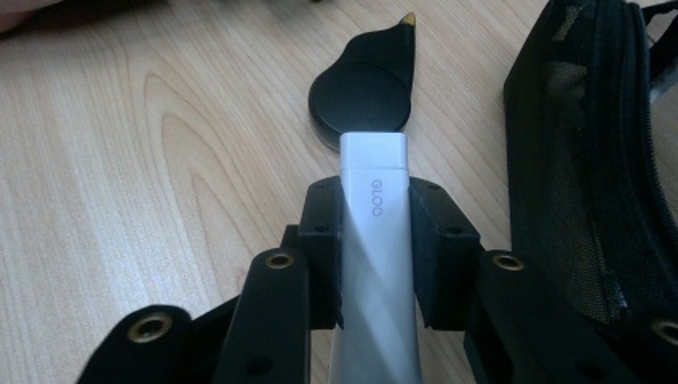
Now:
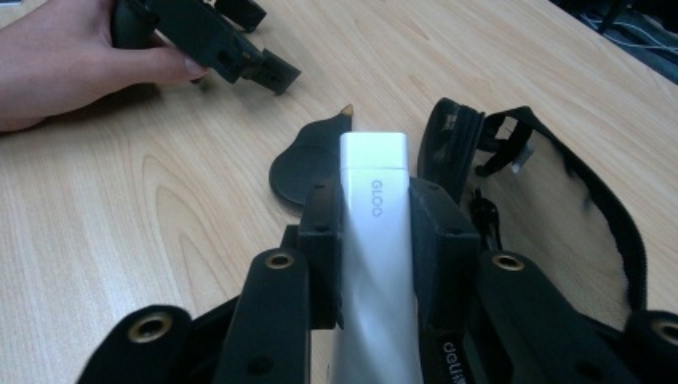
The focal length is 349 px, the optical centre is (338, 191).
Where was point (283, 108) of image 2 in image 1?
[323, 17]
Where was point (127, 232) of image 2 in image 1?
[125, 170]
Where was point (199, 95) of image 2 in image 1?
[215, 1]
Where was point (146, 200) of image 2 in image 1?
[149, 130]
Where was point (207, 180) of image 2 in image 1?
[226, 106]
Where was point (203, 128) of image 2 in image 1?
[221, 41]
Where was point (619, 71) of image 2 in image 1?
out of view
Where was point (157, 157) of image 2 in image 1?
[163, 76]
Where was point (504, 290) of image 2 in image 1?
on the gripper
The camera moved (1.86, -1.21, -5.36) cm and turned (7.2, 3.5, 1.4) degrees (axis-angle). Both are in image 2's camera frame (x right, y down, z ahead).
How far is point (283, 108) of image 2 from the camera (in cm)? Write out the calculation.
Match in image 1: (323, 17)
Lens distortion: small
Without the rotation = (323, 17) rotated by (-7.2, -3.5, -1.4) degrees = (299, 69)
Disparity in y = 69 - 108 = -39 px
Pixels from centre = 69 - 191 = -122 px
Depth = (focal length · move down - pixels from centre · move ahead) / disparity = (349 · (-1.21) - (-122) · (-5.36)) / (-39) = (-422.29 - 653.92) / (-39) = -1076.21 / (-39) = 27.6 cm
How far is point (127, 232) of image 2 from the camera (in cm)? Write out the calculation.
Match in image 1: (125, 170)
Lens distortion: small
Without the rotation = (125, 170) rotated by (-7.2, -3.5, -1.4) degrees = (94, 220)
Disparity in x = 94 - 127 = -33 px
Pixels from centre = 94 - 338 = -244 px
Depth = (focal length · move right - pixels from centre · move ahead) / disparity = (349 · 1.86 - (-244) · (-5.36)) / (-33) = (649.14 - 1307.84) / (-33) = -658.7 / (-33) = 20.0 cm
